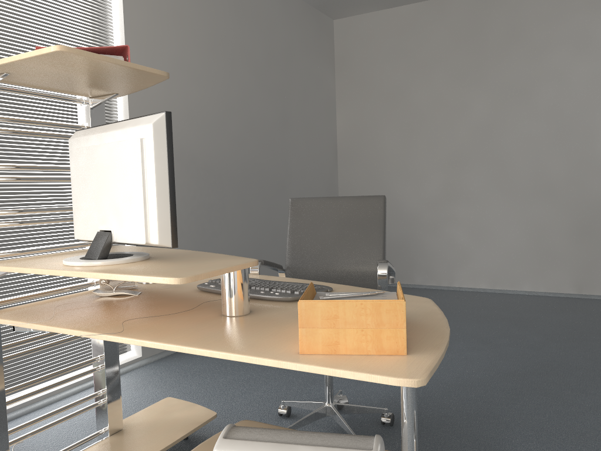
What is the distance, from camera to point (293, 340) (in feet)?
3.97

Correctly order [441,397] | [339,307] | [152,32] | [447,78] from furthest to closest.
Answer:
[447,78], [152,32], [441,397], [339,307]

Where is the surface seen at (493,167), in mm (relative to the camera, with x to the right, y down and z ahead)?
(1919, -574, 5164)

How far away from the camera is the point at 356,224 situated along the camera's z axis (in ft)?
8.22

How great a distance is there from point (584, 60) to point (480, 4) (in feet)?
3.67

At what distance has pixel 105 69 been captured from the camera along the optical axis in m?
1.54

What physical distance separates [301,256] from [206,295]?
0.82 m

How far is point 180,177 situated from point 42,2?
4.37ft

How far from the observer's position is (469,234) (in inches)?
210

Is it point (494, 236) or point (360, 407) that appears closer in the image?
point (360, 407)

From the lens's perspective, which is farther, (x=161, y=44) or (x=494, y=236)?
(x=494, y=236)

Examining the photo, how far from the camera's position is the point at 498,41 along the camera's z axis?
5057 millimetres

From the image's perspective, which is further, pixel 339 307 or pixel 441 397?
pixel 441 397

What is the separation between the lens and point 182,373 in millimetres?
3153

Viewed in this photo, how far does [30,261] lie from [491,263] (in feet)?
15.0

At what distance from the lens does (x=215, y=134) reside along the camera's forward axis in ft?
13.2

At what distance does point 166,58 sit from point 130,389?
7.04ft

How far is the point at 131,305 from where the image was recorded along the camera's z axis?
166 centimetres

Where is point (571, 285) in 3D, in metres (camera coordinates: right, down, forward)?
(2.55, 0.56, 4.91)

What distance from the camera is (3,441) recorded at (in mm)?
1684

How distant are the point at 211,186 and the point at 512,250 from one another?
3052 millimetres

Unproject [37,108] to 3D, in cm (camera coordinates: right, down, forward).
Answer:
(-141, -63, 280)

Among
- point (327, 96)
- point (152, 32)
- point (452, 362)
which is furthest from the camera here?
point (327, 96)
